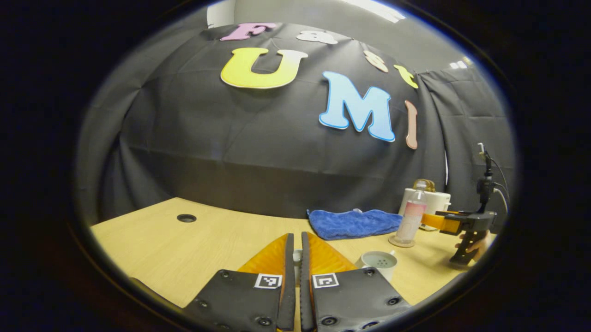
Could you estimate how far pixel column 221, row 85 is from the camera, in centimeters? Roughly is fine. 41 centimeters
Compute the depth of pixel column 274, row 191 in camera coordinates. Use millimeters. 476 millimeters
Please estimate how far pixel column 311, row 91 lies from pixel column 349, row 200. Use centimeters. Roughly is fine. 50 centimeters
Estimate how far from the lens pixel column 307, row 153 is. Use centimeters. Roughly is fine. 49 centimeters
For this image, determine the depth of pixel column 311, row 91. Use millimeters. 491 millimeters
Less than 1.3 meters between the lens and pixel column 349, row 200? yes
